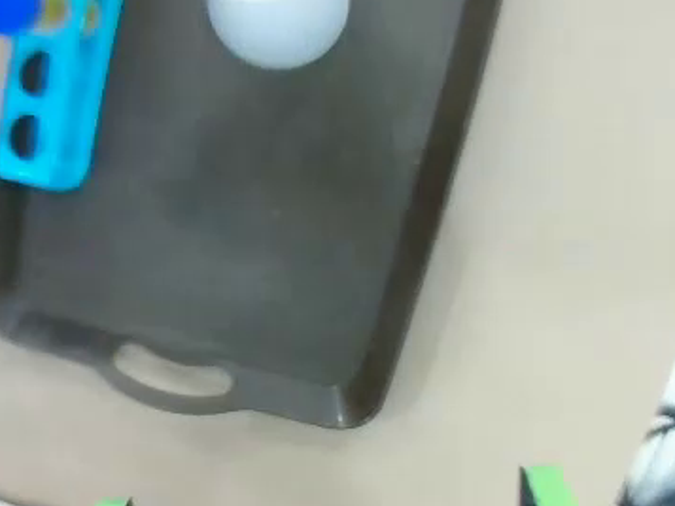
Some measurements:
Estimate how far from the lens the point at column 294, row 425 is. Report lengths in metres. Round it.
~0.48m
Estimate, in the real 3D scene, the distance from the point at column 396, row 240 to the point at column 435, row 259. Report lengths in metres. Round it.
~0.03m
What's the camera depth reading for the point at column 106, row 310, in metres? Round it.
~0.46m
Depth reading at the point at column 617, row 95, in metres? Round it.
~0.43m
